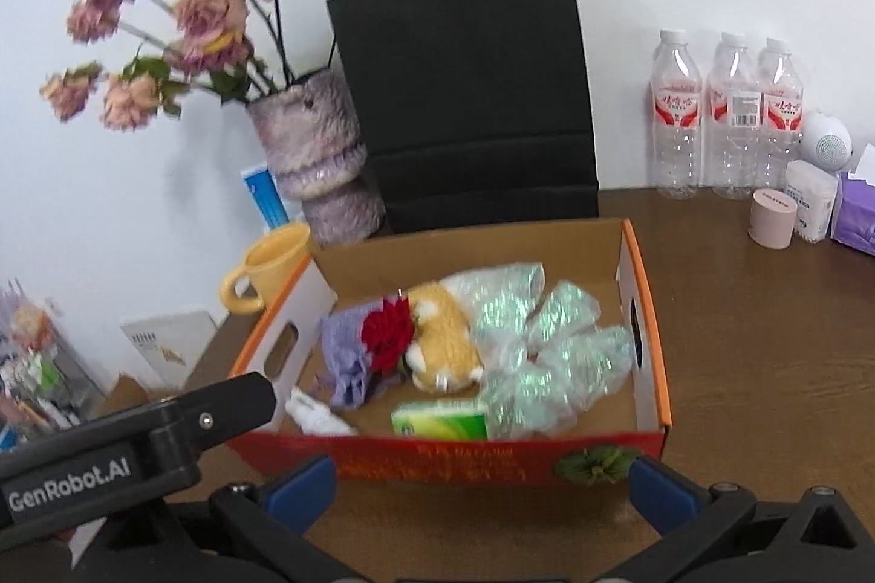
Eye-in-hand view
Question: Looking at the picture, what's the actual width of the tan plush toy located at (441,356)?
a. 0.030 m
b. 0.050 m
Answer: b

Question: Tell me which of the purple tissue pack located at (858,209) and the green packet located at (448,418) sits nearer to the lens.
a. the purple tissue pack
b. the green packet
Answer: b

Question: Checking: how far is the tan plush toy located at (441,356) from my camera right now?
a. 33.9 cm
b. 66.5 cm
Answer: a

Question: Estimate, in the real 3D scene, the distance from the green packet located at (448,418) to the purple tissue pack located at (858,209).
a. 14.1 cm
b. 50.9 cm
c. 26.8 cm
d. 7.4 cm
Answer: b

